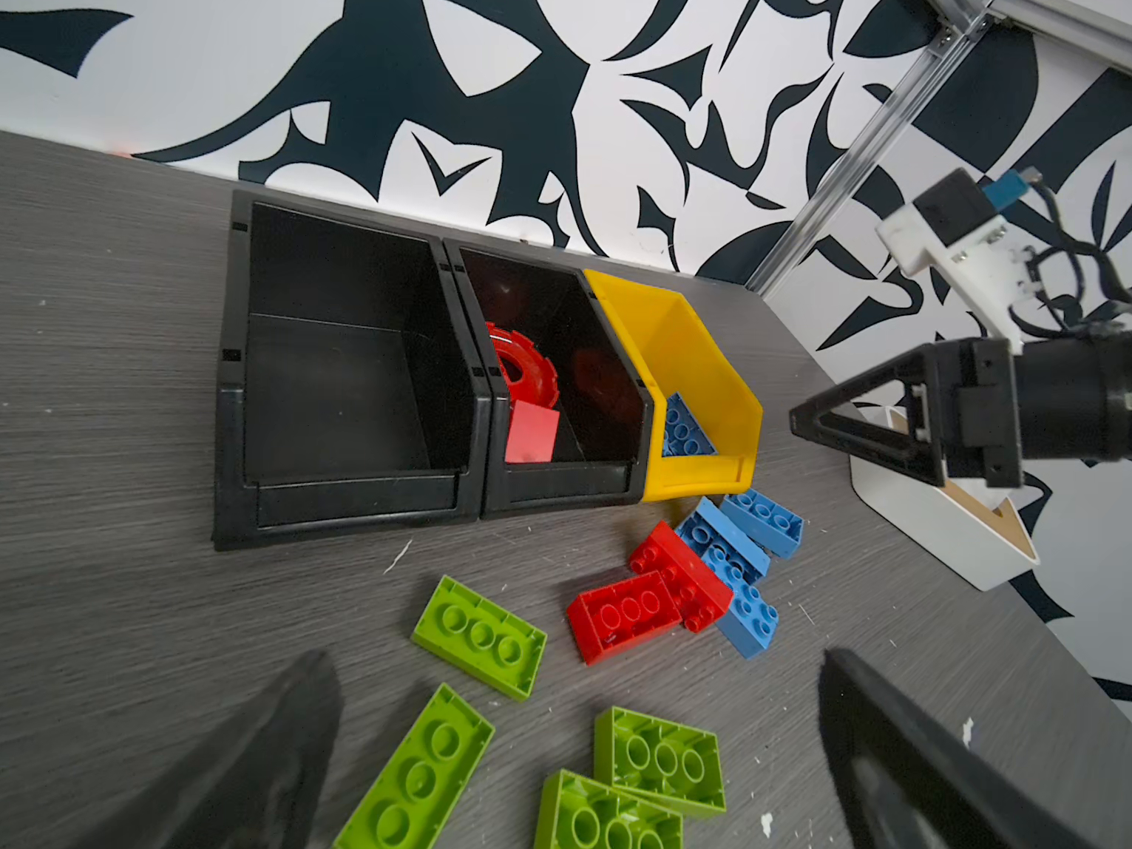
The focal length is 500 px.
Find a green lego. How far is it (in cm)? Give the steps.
Location: (394, 826)
Edge pixels: (386, 765), (451, 810)
Size in the image = √((451 − 386)² + (810 − 765)²) = 79 px
Actual size ≈ 3.2 cm
Distance = focal length × actual size / size in the image = 500 × 3.2 / 79 = 20.3 cm
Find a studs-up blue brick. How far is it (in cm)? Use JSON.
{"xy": [719, 542], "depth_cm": 37.0}
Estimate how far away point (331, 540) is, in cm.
26.3
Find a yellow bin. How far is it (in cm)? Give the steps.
Location: (675, 354)
Edge pixels: (660, 288), (712, 493)
Size in the image = √((712 − 660)² + (493 − 288)²) = 211 px
Actual size ≈ 19.4 cm
Distance = focal length × actual size / size in the image = 500 × 19.4 / 211 = 46.0 cm
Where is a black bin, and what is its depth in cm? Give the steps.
Location: (355, 391)
Edge pixels: (350, 529), (358, 222)
Size in the image = √((358 − 350)² + (529 − 222)²) = 307 px
Actual size ≈ 18.8 cm
Distance = focal length × actual size / size in the image = 500 × 18.8 / 307 = 30.6 cm
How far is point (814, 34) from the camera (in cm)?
59.9
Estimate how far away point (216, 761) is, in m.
0.065
